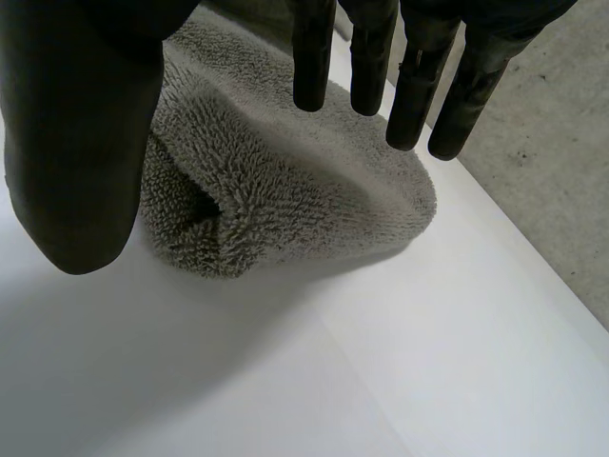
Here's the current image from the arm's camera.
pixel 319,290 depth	19.6 centimetres
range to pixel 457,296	29.0 centimetres
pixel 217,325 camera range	14.8 centimetres
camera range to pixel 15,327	11.0 centimetres
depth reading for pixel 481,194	59.1 centimetres
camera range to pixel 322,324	18.2 centimetres
